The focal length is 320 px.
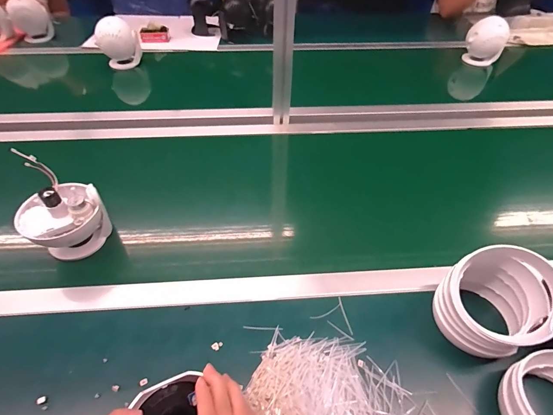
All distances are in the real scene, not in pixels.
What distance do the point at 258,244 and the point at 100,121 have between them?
22.45 inches

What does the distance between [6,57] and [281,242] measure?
114.8cm

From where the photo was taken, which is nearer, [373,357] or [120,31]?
[373,357]

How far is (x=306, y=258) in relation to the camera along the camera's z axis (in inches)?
48.45

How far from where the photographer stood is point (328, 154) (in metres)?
1.08

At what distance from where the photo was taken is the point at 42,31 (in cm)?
127.7

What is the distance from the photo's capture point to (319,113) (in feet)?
2.81

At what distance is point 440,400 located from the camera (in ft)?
1.31

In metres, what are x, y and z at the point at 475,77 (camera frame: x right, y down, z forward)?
(0.705, -0.460, 1.160)

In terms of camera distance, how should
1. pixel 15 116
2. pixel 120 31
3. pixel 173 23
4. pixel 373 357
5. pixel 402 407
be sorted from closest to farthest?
1. pixel 402 407
2. pixel 373 357
3. pixel 15 116
4. pixel 120 31
5. pixel 173 23

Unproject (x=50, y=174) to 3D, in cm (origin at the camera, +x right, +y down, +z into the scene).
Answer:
(-38.5, -5.6, 54.9)

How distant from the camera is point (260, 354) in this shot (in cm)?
43.0

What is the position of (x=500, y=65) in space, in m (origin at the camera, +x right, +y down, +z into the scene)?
(1.058, -0.669, 1.554)

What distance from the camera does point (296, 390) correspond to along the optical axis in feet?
1.30

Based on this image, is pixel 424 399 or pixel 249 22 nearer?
pixel 424 399

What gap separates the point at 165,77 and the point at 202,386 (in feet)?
4.32

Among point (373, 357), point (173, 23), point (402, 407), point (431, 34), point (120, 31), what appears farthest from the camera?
point (431, 34)

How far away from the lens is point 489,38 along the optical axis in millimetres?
1063

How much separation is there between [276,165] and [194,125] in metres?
0.25

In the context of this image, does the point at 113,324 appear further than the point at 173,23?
No

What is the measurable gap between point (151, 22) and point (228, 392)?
1.33m

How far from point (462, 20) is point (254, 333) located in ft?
5.75

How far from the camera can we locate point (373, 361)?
1.413ft
